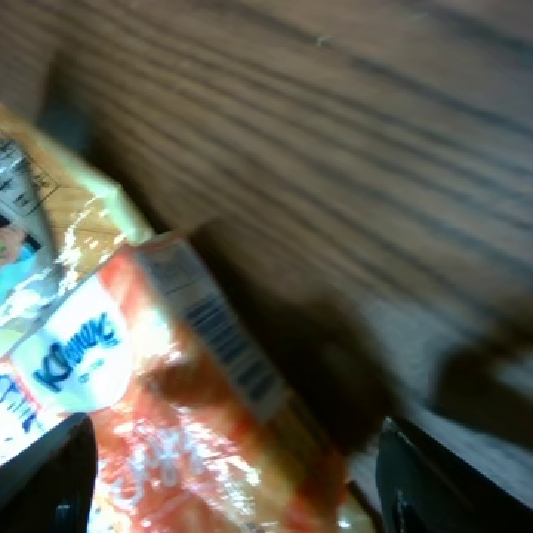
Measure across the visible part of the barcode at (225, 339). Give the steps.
Physical span: about 2.8 cm
Endpoints: (198, 302), (273, 403)
Apparent span = sqrt((273 - 198)^2 + (403 - 302)^2) = 126 px
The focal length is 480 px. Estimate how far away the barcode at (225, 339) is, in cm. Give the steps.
Depth = focal length * physical span / apparent span = 480 * 2.8 / 126 = 10.7 cm
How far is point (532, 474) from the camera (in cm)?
9.1
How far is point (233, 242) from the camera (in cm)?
12.5
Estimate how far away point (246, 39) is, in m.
0.107
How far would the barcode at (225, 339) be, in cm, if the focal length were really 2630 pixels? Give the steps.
Depth = focal length * physical span / apparent span = 2630 * 2.8 / 126 = 58.4 cm
